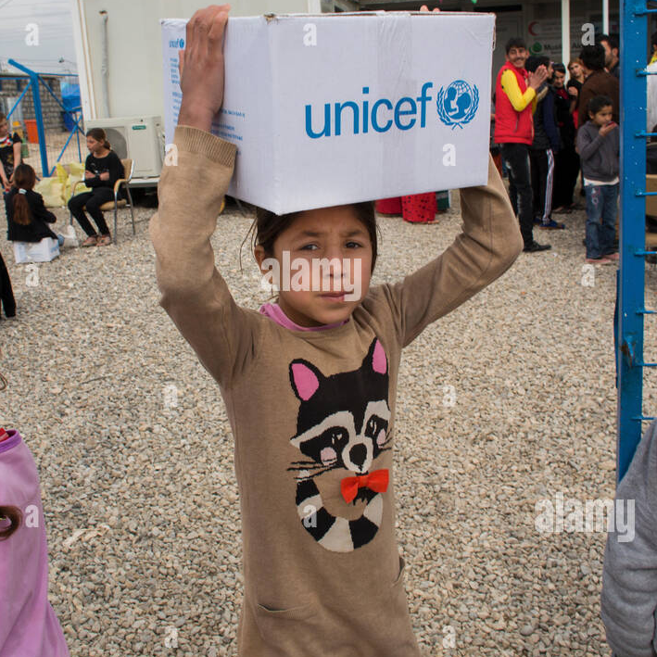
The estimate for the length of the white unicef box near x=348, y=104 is 0.4 m.
